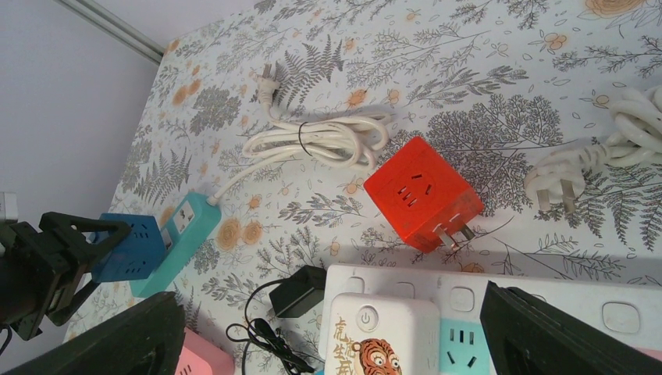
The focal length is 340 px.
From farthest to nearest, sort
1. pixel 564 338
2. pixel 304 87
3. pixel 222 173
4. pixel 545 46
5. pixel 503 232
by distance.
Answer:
1. pixel 222 173
2. pixel 304 87
3. pixel 545 46
4. pixel 503 232
5. pixel 564 338

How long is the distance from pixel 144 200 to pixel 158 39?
1.217ft

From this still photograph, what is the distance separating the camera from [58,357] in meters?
0.061

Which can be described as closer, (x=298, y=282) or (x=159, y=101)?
(x=298, y=282)

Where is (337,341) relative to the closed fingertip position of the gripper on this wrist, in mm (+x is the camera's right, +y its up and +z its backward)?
(1, -58, -108)

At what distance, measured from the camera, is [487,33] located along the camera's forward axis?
1.025 feet

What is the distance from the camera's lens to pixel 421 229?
0.234m

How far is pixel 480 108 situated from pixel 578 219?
11.9 centimetres

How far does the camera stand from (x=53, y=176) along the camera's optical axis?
59.4cm

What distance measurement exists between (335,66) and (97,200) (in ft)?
1.808

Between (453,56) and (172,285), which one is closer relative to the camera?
(453,56)

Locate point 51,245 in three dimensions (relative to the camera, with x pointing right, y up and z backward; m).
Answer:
(-0.254, -0.050, -0.300)

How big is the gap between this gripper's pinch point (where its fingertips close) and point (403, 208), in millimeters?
154

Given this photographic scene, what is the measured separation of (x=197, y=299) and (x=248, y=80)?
31.5 centimetres

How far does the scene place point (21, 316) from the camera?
0.964 ft

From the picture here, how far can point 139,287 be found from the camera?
0.429 m

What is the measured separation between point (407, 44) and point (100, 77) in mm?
619

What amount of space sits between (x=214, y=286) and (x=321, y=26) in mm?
362

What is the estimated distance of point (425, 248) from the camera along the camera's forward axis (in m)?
0.266

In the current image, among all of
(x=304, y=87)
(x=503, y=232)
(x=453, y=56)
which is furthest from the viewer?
(x=304, y=87)

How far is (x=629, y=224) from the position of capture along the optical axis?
0.216 meters

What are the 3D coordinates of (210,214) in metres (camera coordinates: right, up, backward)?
(-0.155, -0.031, -0.426)

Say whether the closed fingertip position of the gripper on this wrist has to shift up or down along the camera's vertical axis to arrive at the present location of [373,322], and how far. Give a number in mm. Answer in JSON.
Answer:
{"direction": "down", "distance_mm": 43}

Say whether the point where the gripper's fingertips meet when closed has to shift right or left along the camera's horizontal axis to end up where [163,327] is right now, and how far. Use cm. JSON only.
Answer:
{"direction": "left", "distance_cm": 4.6}

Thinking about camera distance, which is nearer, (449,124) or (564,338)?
(564,338)

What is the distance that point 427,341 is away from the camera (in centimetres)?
19.9

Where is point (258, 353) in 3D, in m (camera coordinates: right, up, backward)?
(-0.075, -0.167, -0.341)
